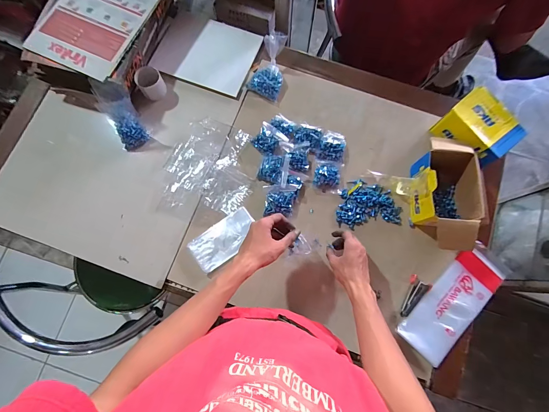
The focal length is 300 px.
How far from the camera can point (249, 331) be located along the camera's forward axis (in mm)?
382

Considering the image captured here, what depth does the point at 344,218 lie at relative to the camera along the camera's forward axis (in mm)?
687

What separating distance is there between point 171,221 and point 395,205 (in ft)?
1.713

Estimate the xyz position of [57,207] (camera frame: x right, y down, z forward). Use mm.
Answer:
(-511, 4, 703)

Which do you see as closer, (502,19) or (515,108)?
(502,19)

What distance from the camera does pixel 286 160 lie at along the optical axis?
69.2 cm

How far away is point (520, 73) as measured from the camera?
1.010 metres

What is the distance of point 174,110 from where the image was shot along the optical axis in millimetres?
750

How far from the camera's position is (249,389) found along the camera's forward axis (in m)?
0.275

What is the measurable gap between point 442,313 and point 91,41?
3.207 ft

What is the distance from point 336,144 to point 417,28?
16.99 inches

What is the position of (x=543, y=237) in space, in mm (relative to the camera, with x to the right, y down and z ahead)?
(928, 109, 1031)

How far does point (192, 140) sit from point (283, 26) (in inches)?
16.02

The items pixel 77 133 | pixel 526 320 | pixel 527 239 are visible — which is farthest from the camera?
pixel 526 320

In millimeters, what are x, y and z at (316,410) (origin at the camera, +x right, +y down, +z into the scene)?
(40, 196, 287)

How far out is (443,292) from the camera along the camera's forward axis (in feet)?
2.144

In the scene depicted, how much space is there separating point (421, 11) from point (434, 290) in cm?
71.2

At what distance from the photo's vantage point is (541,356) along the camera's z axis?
4.353 feet

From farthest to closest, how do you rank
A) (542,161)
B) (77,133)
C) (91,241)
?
(542,161) > (77,133) > (91,241)

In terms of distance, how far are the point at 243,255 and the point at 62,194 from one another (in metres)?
0.494

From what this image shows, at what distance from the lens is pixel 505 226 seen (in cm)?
125.4

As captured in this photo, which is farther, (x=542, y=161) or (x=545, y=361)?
(x=542, y=161)

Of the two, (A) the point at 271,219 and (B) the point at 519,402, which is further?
(B) the point at 519,402
